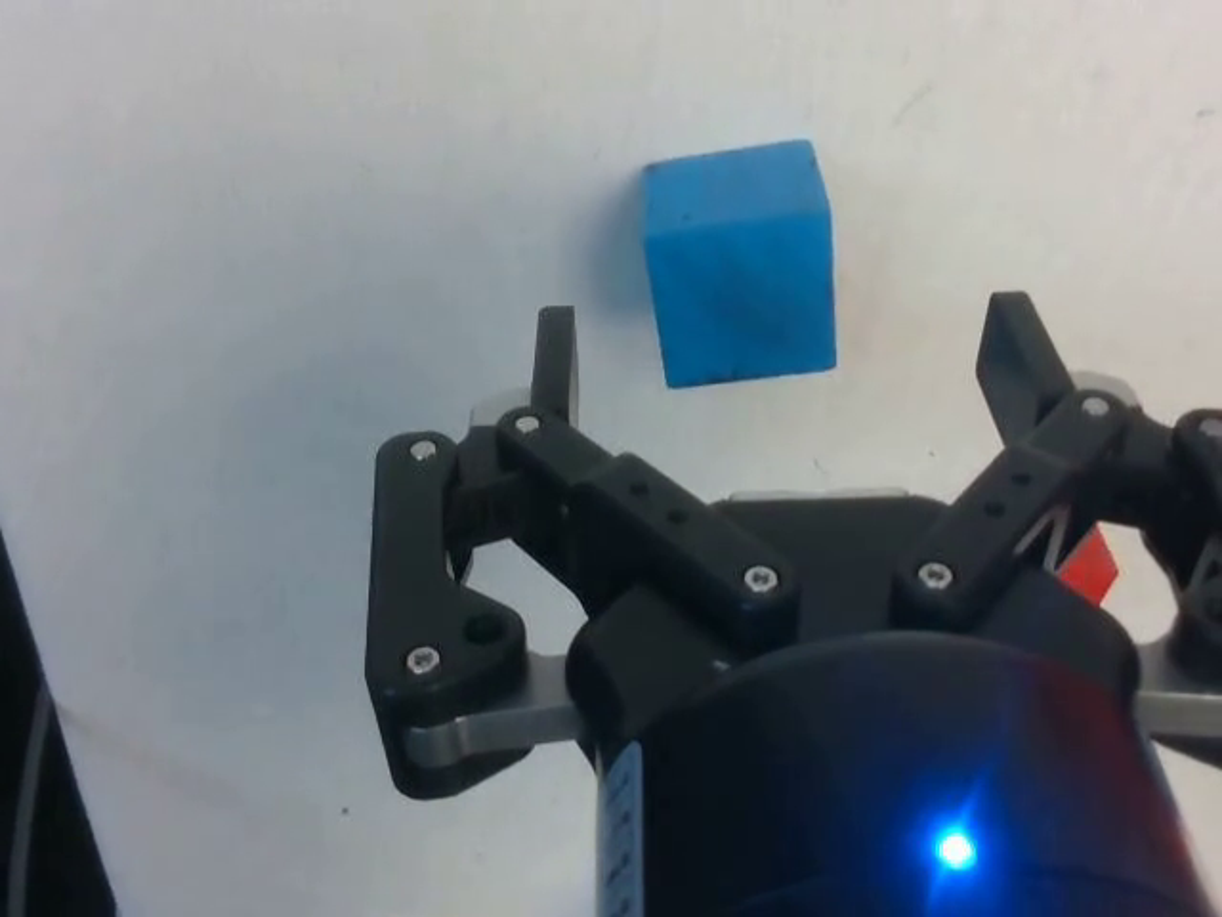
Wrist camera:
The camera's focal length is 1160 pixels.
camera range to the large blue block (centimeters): 31.0
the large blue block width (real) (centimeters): 4.9
